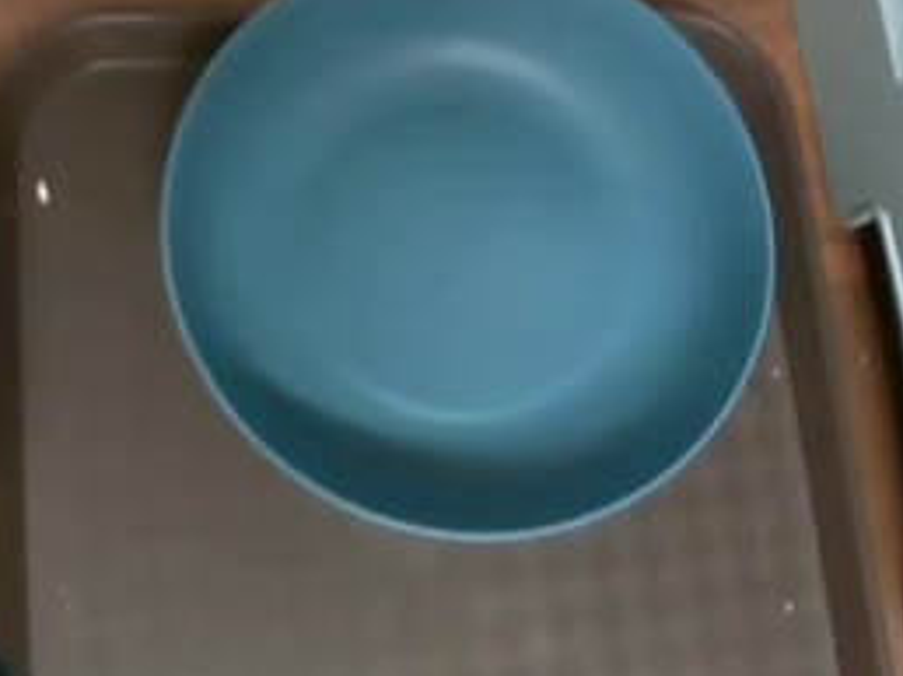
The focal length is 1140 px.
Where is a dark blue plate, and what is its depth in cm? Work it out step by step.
Location: (467, 229)
Endpoints: (166, 239), (771, 239)
Apparent size = 771 - 166 = 605 px
True size ≈ 20.1 cm
Distance from the camera = focal length × true size / apparent size = 1140 × 20.1 / 605 = 37.9 cm
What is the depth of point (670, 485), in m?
0.412
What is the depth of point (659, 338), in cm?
41.0
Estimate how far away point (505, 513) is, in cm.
36.6
